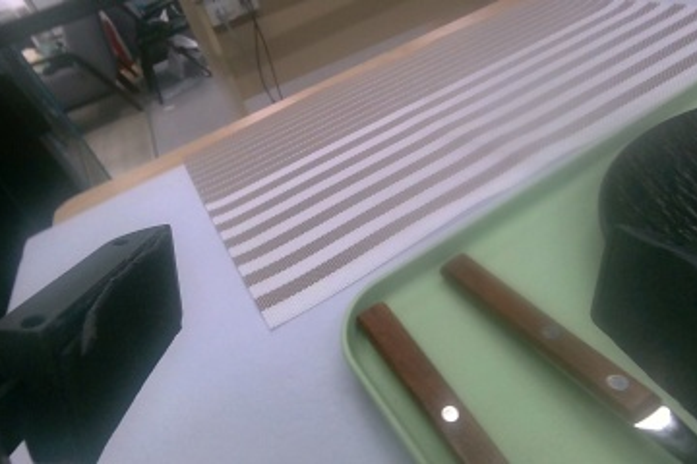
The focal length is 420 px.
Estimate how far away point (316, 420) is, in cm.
17.3
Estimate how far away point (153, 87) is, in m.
3.154
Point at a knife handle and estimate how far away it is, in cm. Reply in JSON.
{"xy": [616, 387], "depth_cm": 13.6}
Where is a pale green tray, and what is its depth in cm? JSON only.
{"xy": [535, 240], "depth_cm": 21.1}
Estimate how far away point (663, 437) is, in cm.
12.9
